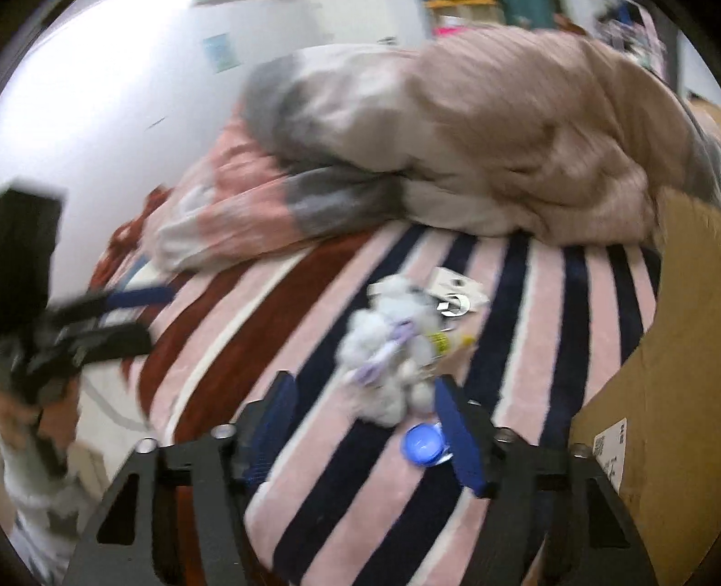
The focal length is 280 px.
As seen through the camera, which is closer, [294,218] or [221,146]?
[294,218]

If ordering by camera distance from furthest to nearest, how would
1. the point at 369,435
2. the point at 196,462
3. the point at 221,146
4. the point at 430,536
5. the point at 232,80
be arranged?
the point at 232,80 → the point at 221,146 → the point at 369,435 → the point at 430,536 → the point at 196,462

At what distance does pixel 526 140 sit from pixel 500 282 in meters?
0.154

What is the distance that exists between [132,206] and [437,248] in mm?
2219

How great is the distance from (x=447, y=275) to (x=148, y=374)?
1.349 ft

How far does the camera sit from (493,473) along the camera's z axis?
0.058m

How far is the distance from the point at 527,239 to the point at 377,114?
22.6cm

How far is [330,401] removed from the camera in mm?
222

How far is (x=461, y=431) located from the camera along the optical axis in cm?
8.1

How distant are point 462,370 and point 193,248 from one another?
1.371 feet

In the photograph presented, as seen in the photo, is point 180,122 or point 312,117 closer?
point 312,117

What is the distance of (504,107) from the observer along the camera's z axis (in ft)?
0.645

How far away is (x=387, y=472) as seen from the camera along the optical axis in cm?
17.1

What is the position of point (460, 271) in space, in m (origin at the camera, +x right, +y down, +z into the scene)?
(0.107, -0.024, 0.289)

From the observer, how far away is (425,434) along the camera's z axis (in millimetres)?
173

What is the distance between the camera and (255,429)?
7.1 cm

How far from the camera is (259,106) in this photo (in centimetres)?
36.8

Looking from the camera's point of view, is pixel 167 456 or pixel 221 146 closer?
pixel 167 456

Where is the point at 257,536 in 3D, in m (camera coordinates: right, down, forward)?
(-0.083, 0.194, 0.150)

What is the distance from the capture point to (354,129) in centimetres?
28.5

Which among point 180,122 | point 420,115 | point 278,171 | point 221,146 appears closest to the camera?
point 420,115

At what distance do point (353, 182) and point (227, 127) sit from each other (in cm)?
37.0

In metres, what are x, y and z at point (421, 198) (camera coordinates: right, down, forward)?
(0.078, -0.121, 0.339)
